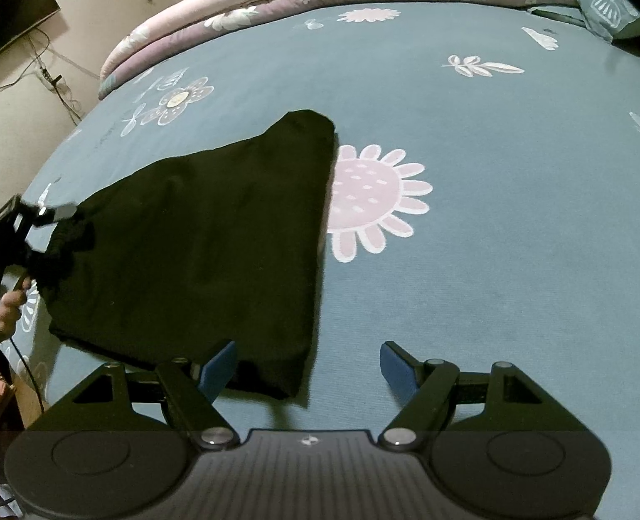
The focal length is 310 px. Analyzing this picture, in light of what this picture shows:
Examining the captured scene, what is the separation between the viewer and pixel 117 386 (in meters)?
0.06

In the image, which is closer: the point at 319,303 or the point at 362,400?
the point at 362,400

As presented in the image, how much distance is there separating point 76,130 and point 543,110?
1285mm

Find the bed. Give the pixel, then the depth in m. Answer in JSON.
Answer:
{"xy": [486, 280], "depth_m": 0.184}

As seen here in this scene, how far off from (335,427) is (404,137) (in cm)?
25.5

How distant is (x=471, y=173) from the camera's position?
0.23 m

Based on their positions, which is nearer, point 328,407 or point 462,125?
point 328,407

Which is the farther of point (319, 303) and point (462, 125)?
point (462, 125)

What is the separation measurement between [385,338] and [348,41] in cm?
52.6

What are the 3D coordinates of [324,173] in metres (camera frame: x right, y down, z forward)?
(0.004, -0.073, 0.254)

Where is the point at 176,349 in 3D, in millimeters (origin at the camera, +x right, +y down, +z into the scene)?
(-97, 60, 188)

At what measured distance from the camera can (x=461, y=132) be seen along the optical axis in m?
0.26

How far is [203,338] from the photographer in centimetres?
18.9

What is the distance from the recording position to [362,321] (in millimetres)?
192

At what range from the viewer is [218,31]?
761mm

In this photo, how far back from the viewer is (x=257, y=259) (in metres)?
0.21

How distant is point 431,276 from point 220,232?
15.8 cm

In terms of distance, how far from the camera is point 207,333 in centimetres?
19.0
